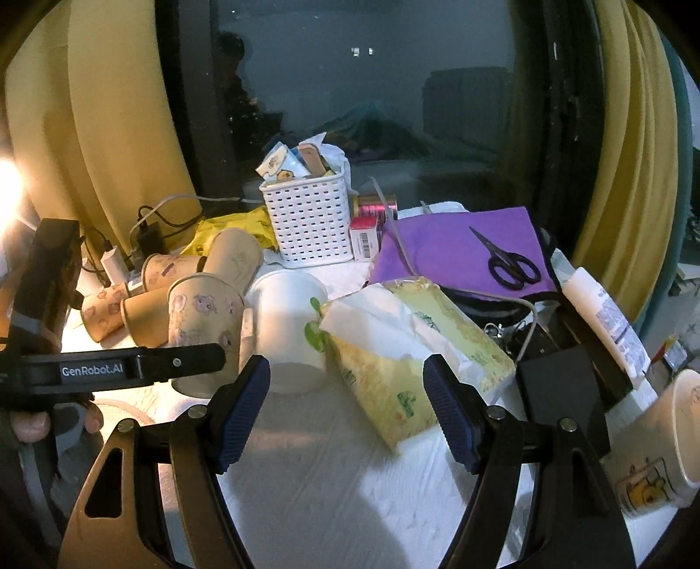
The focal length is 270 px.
- How far does the spot at <470, 307> lie from the point of view of this shot in mm?
- 232 millimetres
- If you measured straight from the spot at <366, 361> to the spot at <438, 142> with a ruler, what would you get in mm?
- 588 millimetres
- In three-dimensional space, how far apart are the spot at <361, 352> and the tissue pack seen at <407, 345> in mm?
- 29 millimetres
